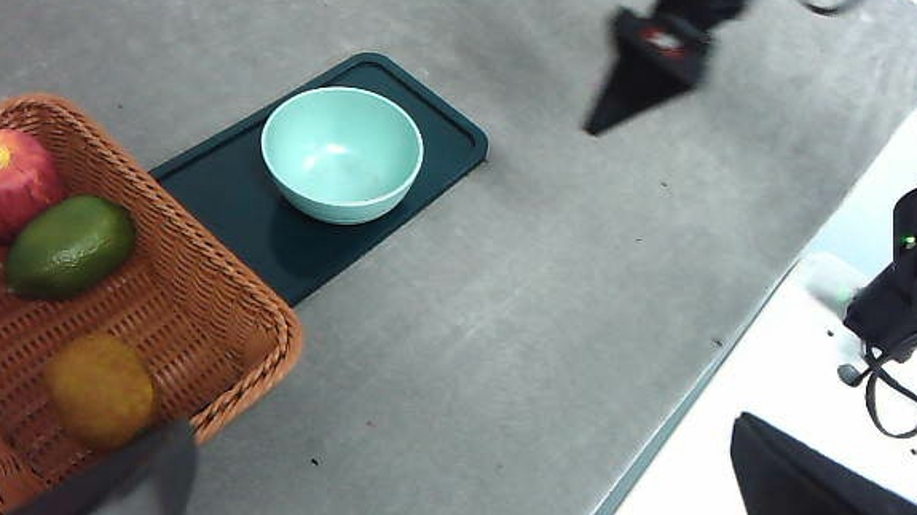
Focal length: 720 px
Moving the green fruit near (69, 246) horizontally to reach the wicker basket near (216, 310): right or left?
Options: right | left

right

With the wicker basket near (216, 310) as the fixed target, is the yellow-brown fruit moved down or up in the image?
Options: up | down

up

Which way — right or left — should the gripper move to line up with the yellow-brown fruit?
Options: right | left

left

